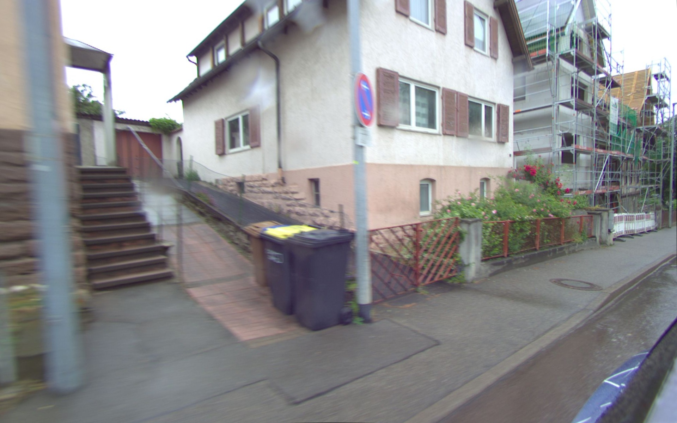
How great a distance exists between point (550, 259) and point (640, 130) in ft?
93.5

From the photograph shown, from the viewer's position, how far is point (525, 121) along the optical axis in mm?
17425

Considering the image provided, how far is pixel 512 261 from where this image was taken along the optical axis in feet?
23.5

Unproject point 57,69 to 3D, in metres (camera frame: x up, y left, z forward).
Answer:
(0.93, 1.94, 2.46)

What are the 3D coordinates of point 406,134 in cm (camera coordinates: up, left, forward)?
(176, -182, 879)

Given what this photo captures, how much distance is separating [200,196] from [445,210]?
603 cm

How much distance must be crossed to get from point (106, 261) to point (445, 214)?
5.98 meters

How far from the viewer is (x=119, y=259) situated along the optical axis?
531 centimetres

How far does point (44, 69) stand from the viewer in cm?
242

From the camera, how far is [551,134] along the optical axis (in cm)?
1662

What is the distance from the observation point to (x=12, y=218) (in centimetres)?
408

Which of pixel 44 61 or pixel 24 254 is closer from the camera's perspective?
pixel 44 61

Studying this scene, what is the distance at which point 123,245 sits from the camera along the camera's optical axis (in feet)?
18.6

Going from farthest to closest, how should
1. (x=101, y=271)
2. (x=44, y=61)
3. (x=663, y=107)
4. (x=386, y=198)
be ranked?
(x=663, y=107) > (x=386, y=198) > (x=101, y=271) > (x=44, y=61)

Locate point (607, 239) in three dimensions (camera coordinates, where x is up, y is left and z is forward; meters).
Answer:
(-1.10, -9.90, 12.68)

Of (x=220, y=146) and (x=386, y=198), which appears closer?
(x=386, y=198)

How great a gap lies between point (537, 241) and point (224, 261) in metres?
7.27

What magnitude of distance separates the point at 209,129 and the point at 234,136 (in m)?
1.46

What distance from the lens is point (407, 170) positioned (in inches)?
348

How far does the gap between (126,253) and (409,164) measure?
21.1 ft

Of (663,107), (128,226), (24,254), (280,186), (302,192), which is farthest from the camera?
(663,107)

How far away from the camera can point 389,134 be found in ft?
27.5
